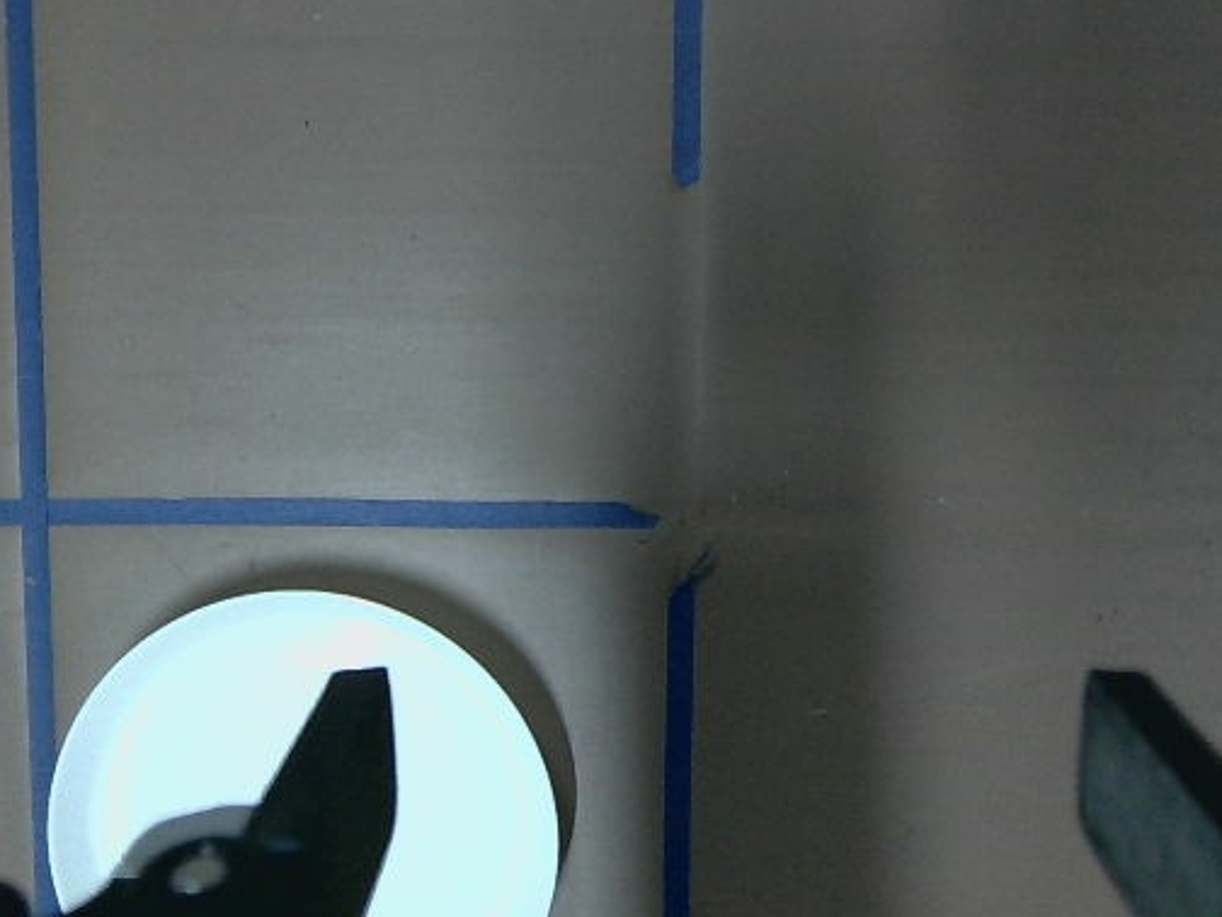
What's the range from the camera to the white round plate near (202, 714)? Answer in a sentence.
The camera is 16.2 inches from the white round plate near (202, 714).
